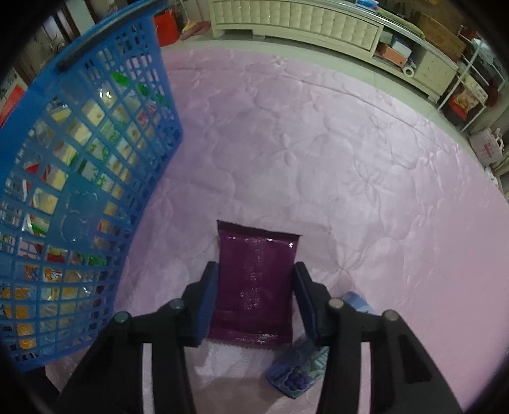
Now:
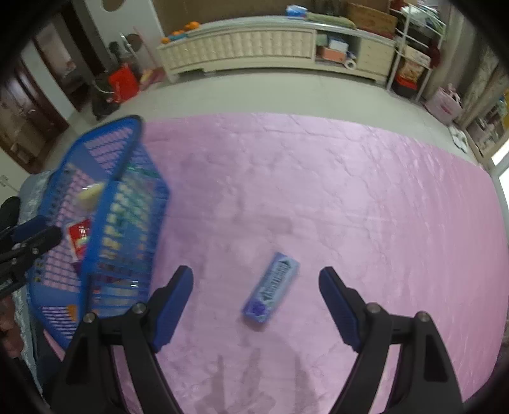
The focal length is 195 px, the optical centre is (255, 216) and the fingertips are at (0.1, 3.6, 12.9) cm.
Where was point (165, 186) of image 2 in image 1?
[177, 127]
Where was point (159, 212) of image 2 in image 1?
[155, 167]
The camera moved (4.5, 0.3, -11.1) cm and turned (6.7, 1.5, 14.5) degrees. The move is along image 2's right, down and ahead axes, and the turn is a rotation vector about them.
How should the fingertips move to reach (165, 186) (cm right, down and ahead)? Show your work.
Match in image 1: (177, 127)
Lens distortion: too large to triangulate
Estimated depth ≈ 26.0 cm
Right of the camera ≈ -13.2 cm
Down from the camera ≈ -4.4 cm
Offset = (right, down, depth) − fingertips = (-13.2, -4.4, 26.0) − (0.1, 3.6, 12.9) = (-13.3, -8.0, 13.1) cm
Between the fingers? no
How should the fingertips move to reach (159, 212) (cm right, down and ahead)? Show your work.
Match in image 1: (155, 167)
Lens distortion: significant, but it mostly cancels in the depth
Corrected for the turn = (155, 167) rotated by (-6.7, -1.5, -14.5) degrees = (144, 217)
Shift in x = 144 − 159 = -15 px
Pixels from centre = 144 − 255 = -111 px
Depth = (focal length × move right − pixels from centre × move ahead) / shift = (195 × 4.5 − (-111) × (-11.1)) / (-15) = (877.5 − 1232.1) / (-15) = -354.6 / (-15) = 23.6 cm
Right of the camera ≈ -12.8 cm
Down from the camera ≈ -0.5 cm
Offset = (right, down, depth) − fingertips = (-12.8, -0.5, 23.6) − (0.1, 3.6, 12.9) = (-12.9, -4.1, 10.7) cm
Between the fingers? no
